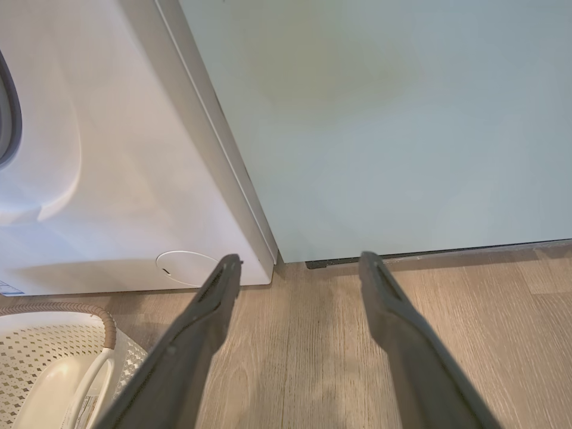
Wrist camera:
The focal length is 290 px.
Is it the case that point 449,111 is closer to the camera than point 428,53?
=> Nope
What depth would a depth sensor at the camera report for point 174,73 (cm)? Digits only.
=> 23.2
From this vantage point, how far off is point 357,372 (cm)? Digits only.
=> 38.6
